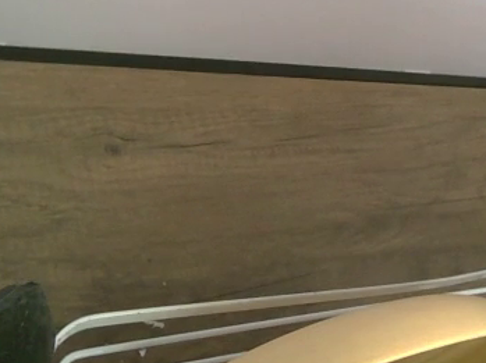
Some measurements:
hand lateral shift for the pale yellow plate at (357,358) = 1.9 cm to the right.
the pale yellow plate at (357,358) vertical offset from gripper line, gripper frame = 8.5 cm down.
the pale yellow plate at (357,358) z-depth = 19.0 cm.
